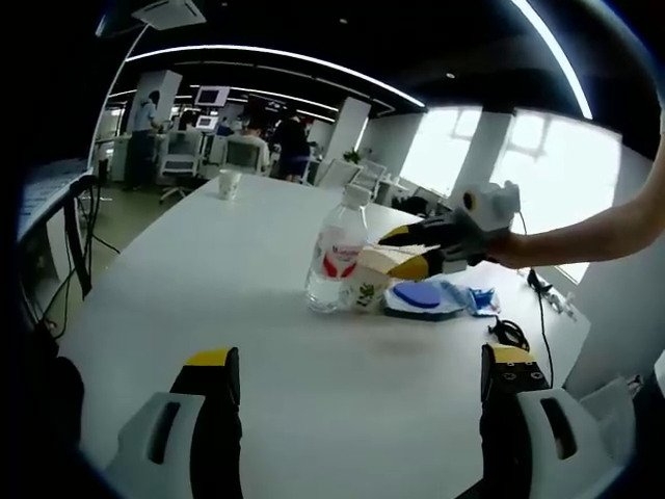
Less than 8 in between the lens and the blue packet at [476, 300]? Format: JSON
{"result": false}

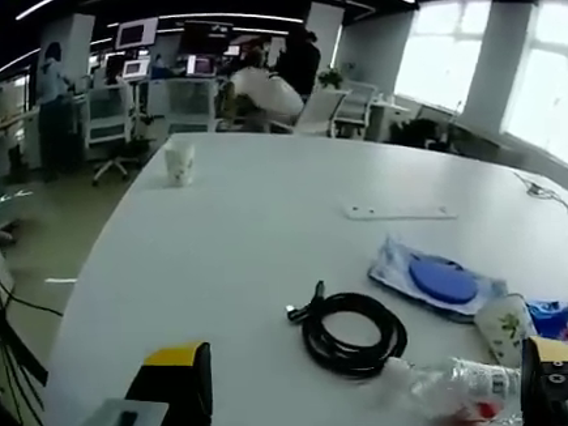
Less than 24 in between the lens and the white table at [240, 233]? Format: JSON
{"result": true}

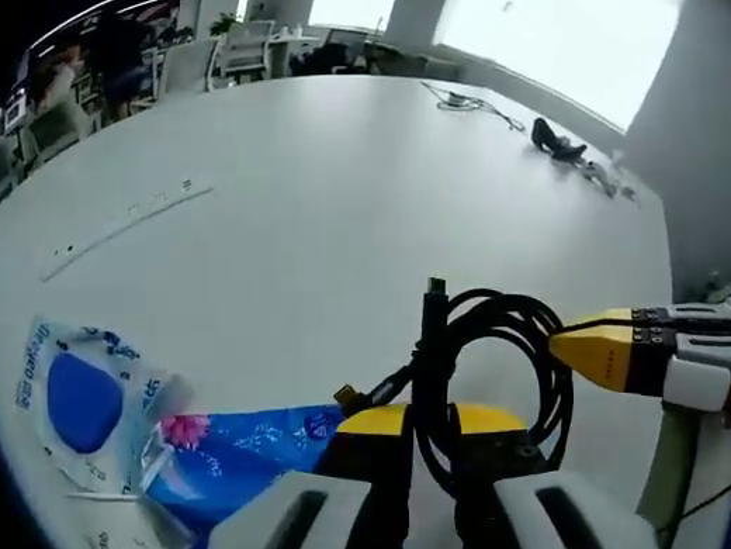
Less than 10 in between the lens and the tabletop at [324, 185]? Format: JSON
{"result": false}

